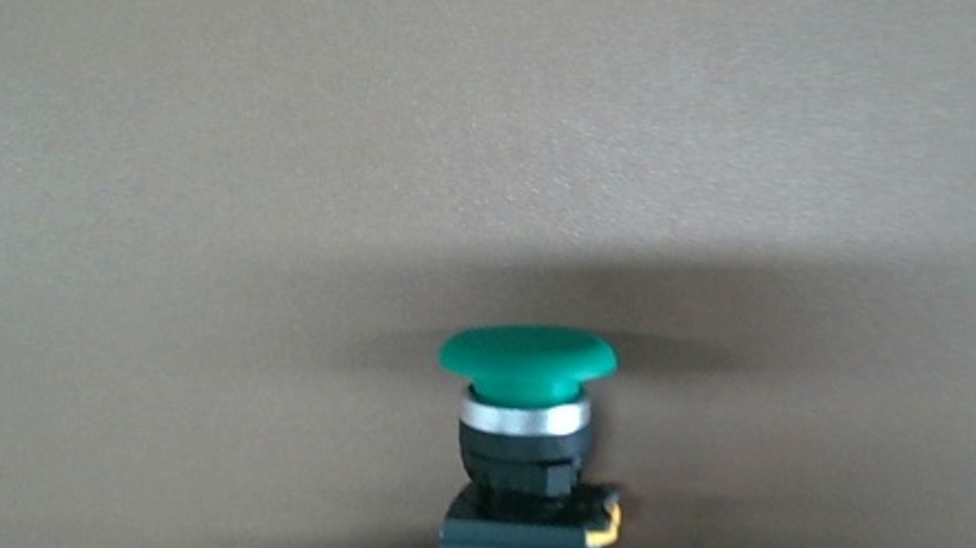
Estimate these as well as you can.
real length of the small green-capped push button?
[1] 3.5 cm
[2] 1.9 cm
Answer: [1]
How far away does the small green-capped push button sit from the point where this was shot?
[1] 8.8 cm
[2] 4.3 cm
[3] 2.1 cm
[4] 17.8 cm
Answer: [4]
